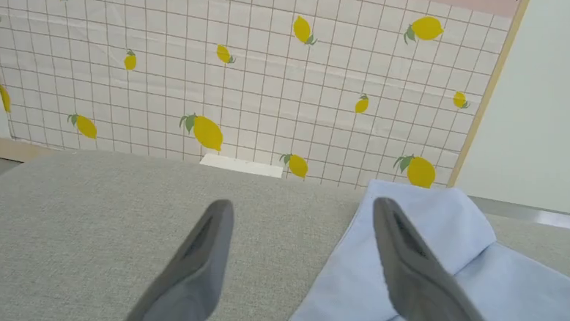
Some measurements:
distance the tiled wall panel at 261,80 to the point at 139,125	36.4 centimeters
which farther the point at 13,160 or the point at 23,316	the point at 13,160
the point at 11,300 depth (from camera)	23.7 centimeters
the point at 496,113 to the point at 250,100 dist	73.1 centimeters
